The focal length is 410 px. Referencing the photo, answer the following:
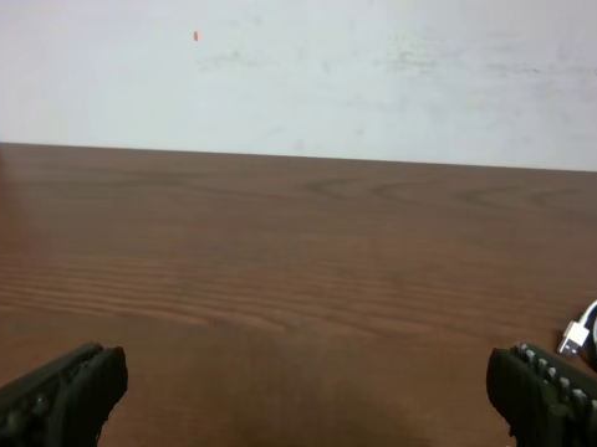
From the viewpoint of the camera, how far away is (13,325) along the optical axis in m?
0.323

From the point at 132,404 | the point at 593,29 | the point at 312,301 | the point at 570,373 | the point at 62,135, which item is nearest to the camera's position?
the point at 570,373

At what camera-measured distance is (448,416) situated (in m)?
0.258

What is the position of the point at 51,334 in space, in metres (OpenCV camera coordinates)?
(-0.191, 0.086, 0.316)

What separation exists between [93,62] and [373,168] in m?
0.423

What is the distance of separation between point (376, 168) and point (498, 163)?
18.7 centimetres

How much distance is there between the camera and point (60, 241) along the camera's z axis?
0.421 m

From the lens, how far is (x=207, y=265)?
390mm

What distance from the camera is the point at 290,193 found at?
1.692 feet

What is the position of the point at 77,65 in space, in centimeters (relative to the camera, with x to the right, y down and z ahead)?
(-31.3, -22.5, 57.8)

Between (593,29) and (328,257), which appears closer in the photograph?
(328,257)

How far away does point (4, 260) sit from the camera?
395 millimetres

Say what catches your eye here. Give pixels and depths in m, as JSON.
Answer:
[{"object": "plain white wall", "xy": [407, 75], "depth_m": 0.541}]

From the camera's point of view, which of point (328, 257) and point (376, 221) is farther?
point (376, 221)

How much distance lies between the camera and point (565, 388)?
74 mm

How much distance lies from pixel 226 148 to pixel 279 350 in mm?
393

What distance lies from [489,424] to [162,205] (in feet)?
1.310

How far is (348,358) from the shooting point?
29.7 centimetres
